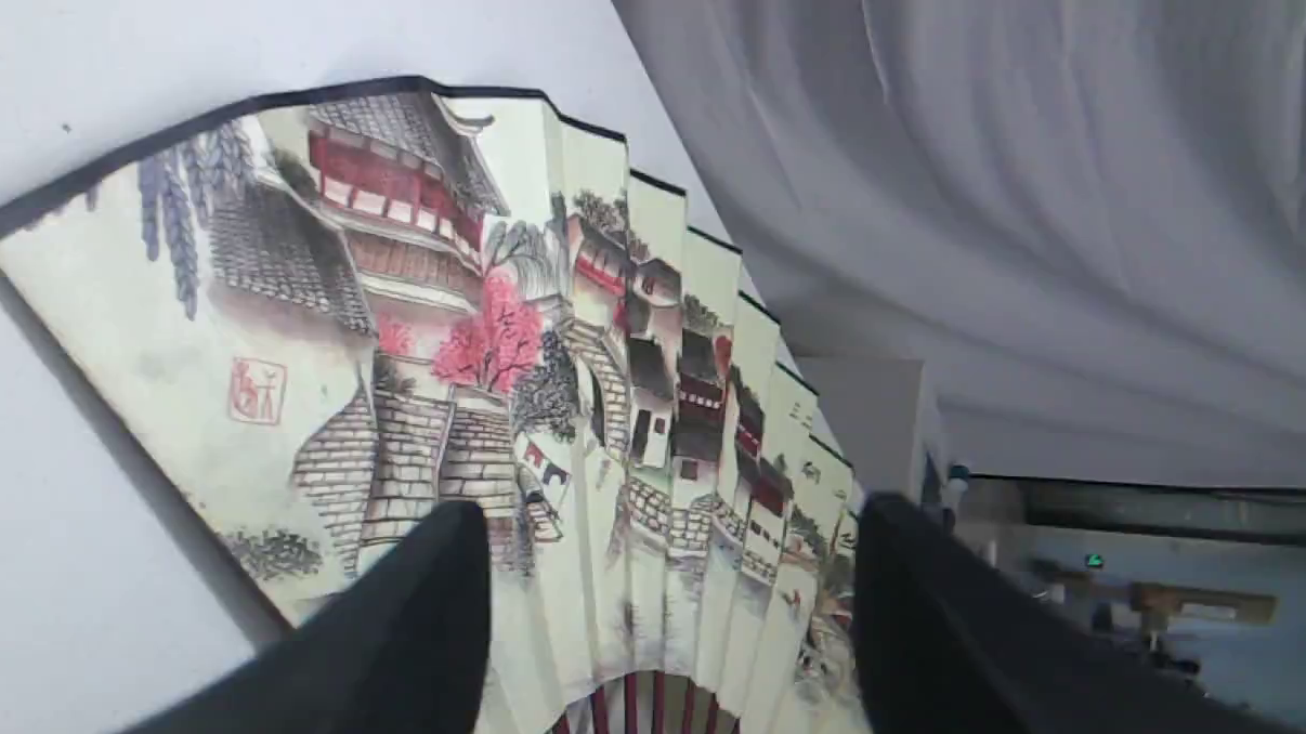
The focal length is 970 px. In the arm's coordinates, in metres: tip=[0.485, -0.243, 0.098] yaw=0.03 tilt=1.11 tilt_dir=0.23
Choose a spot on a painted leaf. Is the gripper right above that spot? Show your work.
Painted leaf: at (394, 336)
Where the gripper would land: (33, 442)
Offset right in the image ≈ 0.095 m
Offset up in the image ≈ 0.004 m
Image right, in the arm's axes = (cos(yaw), sin(yaw)) = (cos(0.03), sin(0.03)) = (1.000, 0.030)
Image up, in the arm's axes = (-sin(yaw), cos(yaw)) = (-0.030, 1.000)
Move = offset right × image right + offset up × image up = 0.095 × (1.000, 0.030) + 0.004 × (-0.030, 1.000) = (0.095, 0.007) m
Target = tip + move = (0.485, -0.243) + (0.095, 0.007) = (0.580, -0.236) m
Length of the move = √(0.095² + 0.007²) = 0.095 m
Lined up (within 0.02 m)? 0.095 ≥ 0.02, so no
